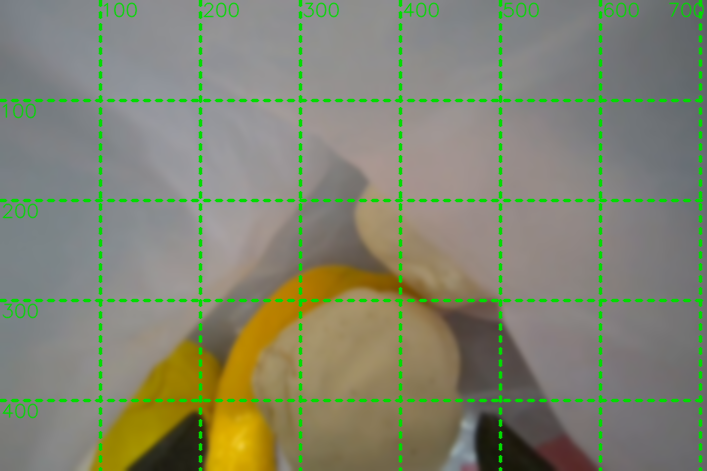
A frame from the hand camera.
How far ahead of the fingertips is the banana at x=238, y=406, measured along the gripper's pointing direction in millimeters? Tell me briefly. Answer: Looks like 34 millimetres.
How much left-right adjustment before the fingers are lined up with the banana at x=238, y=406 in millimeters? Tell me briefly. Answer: Approximately 49 millimetres left.
